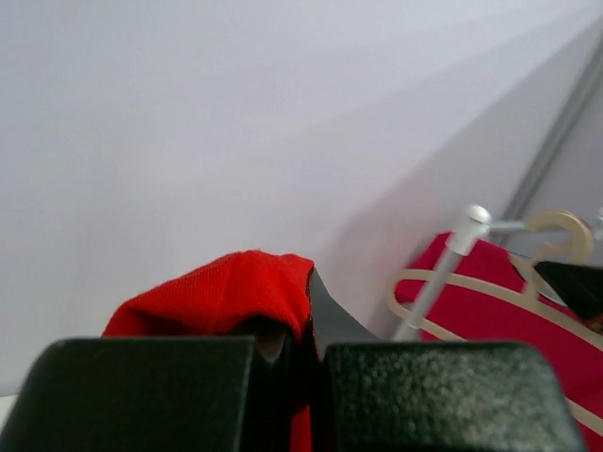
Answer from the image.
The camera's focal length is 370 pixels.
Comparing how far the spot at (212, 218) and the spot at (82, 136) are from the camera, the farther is the spot at (212, 218).
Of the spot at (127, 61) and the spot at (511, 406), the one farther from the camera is the spot at (127, 61).
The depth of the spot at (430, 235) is eighty-six centimetres.
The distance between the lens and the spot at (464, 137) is seventy-four centimetres.
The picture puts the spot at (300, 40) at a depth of fifty-three centimetres.
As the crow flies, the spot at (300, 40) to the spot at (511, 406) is fifty-eight centimetres.
